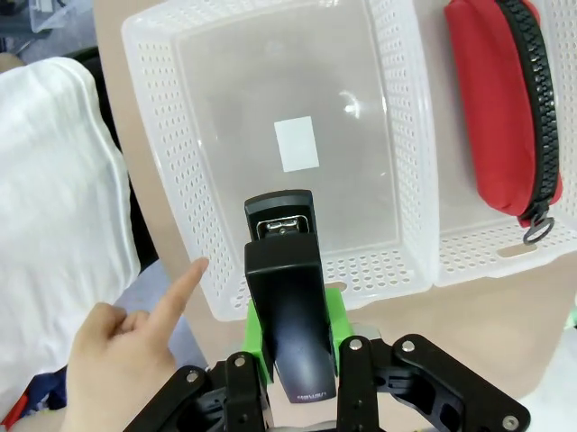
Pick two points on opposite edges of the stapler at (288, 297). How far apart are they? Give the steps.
True size ~ 2.6 cm
Edges: (253, 302), (325, 292)
Size in pixels = sqrt((325 - 253)**2 + (302 - 292)**2) = 73 px
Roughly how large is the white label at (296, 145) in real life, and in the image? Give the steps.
True size ~ 4.8 cm
Edges: (292, 119), (301, 169)
Size in pixels = sqrt((301 - 292)**2 + (169 - 119)**2) = 51 px
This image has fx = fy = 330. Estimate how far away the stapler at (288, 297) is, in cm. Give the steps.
Distance = focal length * true size / size in pixels = 330 * 2.6 / 73 = 11.8 cm
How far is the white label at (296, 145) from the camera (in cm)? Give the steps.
Distance = focal length * true size / size in pixels = 330 * 4.8 / 51 = 31.1 cm
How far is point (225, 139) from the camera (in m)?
0.30
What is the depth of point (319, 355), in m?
0.13
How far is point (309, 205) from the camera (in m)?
0.14
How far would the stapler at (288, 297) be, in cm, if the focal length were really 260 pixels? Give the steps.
Distance = focal length * true size / size in pixels = 260 * 2.6 / 73 = 9.3 cm
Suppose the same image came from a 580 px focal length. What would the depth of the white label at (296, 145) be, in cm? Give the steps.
Distance = focal length * true size / size in pixels = 580 * 4.8 / 51 = 54.6 cm
